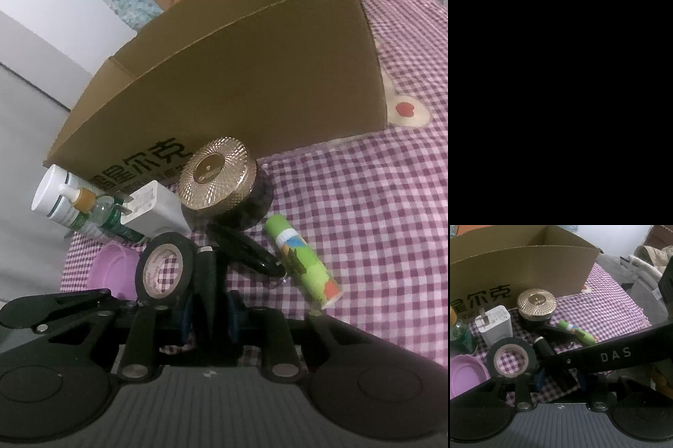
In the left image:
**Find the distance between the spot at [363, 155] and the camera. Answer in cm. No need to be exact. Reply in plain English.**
15 centimeters, roughly.

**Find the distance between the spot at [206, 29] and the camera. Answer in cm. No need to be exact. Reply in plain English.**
26 centimeters, roughly.

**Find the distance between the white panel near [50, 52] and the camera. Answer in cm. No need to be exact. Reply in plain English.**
68 centimeters, roughly.

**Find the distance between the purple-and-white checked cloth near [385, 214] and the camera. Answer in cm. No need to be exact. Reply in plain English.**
13 centimeters, roughly.

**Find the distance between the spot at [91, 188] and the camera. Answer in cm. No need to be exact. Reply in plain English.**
23 centimeters, roughly.

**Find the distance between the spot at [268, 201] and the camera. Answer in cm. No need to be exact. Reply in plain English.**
18 centimeters, roughly.

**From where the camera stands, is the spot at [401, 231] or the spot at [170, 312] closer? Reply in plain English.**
The spot at [170, 312] is closer to the camera.

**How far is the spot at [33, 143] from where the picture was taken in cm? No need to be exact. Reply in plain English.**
Roughly 89 centimeters.

